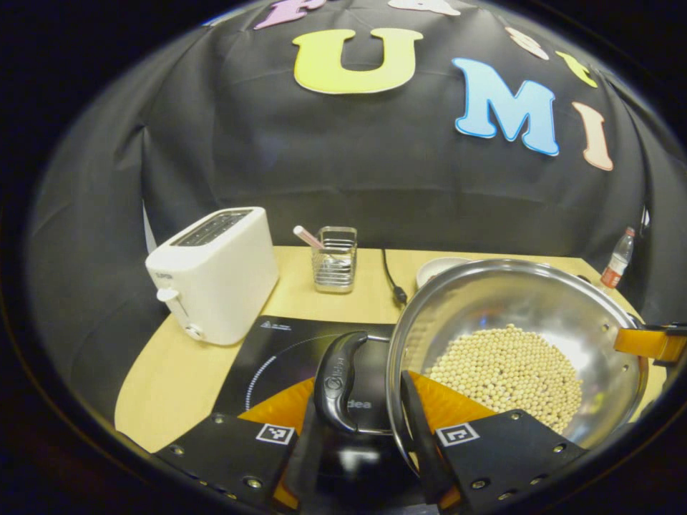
**Given 60 centimeters, is the white toaster at (x=215, y=272) nearer the camera than that? Yes or no?**
Yes

**Looking at this photo, is the steel pot at (x=519, y=314) farther from the camera than the black induction cooktop at (x=275, y=350)? Yes or no?**
No

**Distance of the spot at pixel (x=431, y=307) from the lens?**
Around 18 centimeters

**depth from camera for the spot at pixel (x=252, y=226)**
Around 37 centimeters

**Report the depth value at the spot at pixel (x=281, y=199).**
Around 59 centimeters

**farther from camera: the spot at pixel (x=272, y=346) or the spot at pixel (x=378, y=164)?**
The spot at pixel (x=378, y=164)

